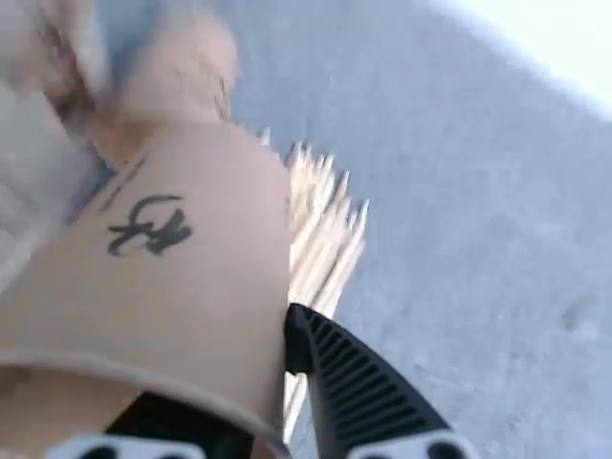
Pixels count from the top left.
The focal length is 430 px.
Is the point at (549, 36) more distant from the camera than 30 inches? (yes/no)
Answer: no
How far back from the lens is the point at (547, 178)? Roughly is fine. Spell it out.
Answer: fifteen inches
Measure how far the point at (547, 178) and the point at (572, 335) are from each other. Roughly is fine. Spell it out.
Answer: five inches
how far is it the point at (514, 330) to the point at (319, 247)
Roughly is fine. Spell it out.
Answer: seven inches
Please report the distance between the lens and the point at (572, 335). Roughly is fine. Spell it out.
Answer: fourteen inches
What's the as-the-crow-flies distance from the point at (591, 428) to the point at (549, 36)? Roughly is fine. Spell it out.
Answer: fourteen inches
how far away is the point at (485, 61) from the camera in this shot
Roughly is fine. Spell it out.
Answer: fifteen inches
